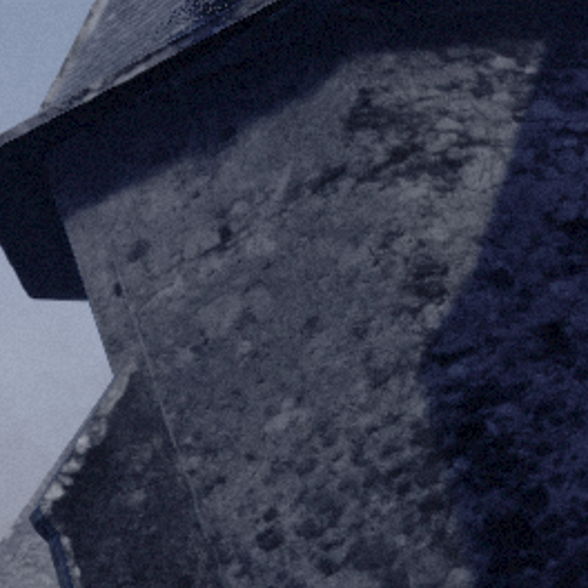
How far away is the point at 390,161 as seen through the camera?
605 centimetres

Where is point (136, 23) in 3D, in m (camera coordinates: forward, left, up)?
(8.05, 1.45, 2.61)

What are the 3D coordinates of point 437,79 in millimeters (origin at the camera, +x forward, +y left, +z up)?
(6397, -1282, 1842)

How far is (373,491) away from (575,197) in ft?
10.5

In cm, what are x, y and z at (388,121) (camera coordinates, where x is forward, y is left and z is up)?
(616, -82, 141)

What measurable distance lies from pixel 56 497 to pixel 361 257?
324 centimetres

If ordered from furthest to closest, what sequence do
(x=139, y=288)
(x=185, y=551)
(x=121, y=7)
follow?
1. (x=121, y=7)
2. (x=139, y=288)
3. (x=185, y=551)

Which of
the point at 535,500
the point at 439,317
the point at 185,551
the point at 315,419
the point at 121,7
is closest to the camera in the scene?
the point at 535,500

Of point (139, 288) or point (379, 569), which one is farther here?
point (139, 288)

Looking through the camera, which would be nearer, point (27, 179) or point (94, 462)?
point (94, 462)

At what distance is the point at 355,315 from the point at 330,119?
167 centimetres

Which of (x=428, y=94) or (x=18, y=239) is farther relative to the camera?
(x=18, y=239)

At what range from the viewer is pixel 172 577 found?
6422mm

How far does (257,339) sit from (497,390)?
220cm

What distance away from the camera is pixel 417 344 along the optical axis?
19.0 ft

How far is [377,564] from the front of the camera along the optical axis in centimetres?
576

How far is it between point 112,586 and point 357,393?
263cm

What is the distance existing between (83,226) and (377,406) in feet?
11.3

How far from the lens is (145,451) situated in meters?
6.81

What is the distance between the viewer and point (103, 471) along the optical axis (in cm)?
658

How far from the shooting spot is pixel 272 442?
6.35 meters

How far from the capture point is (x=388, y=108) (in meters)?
6.20

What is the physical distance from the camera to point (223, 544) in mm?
6503
